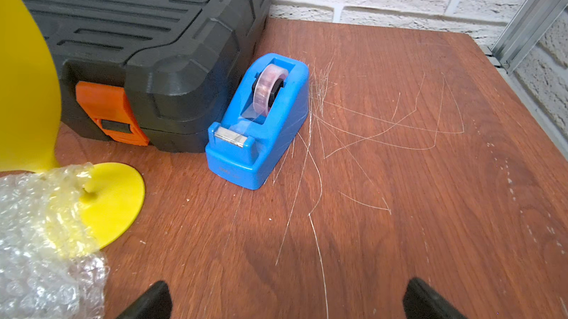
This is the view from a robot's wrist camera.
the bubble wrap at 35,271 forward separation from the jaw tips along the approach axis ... 1.6 in
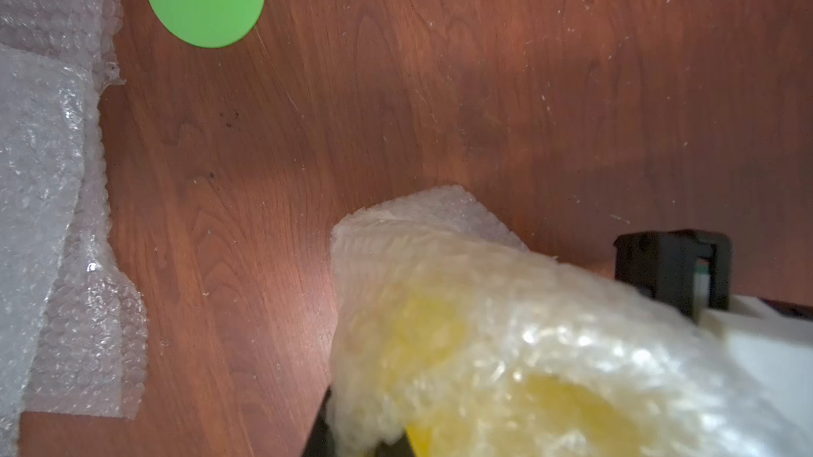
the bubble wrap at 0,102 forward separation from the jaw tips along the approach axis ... 5.3 in
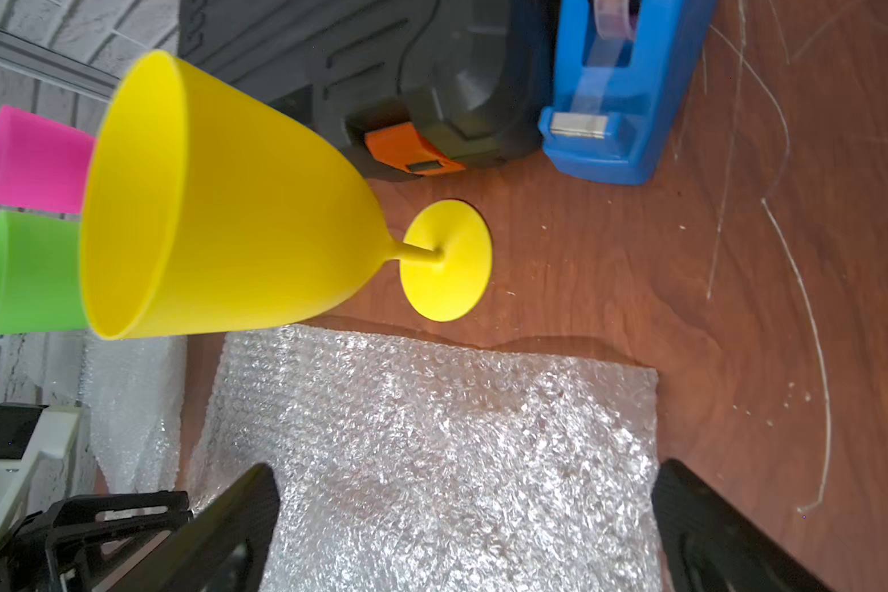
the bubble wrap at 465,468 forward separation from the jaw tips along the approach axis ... 3.7 in
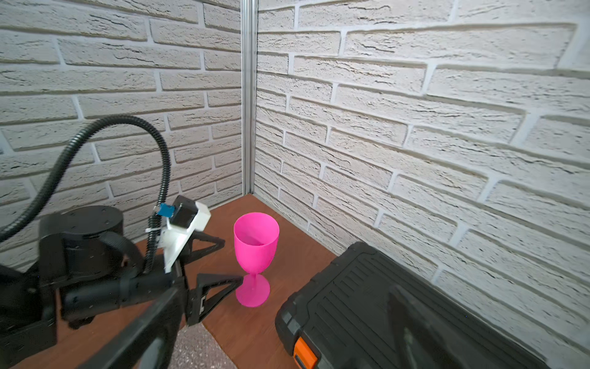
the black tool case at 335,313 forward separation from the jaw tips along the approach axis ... 6.2 in
